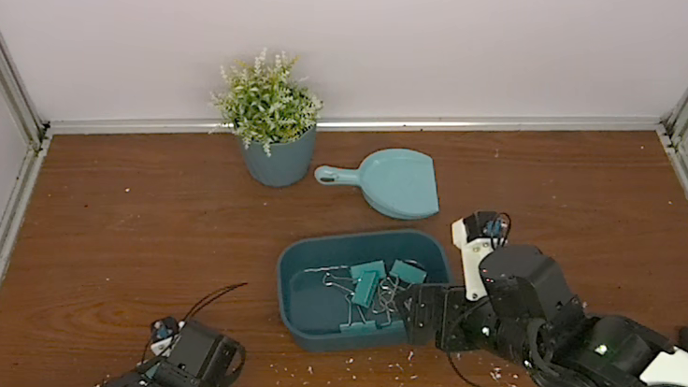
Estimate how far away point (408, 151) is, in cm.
117.3
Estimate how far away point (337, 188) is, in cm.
113.3
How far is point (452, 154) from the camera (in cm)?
118.8
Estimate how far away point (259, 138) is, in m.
1.038
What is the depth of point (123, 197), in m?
1.142
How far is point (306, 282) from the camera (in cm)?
102.4
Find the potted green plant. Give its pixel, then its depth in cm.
(265, 100), 102.9 cm
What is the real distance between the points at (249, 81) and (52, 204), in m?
0.409
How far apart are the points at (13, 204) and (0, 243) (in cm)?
8.5
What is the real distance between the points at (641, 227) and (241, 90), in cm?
68.2
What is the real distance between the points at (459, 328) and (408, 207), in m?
0.425
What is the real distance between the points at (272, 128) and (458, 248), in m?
0.407
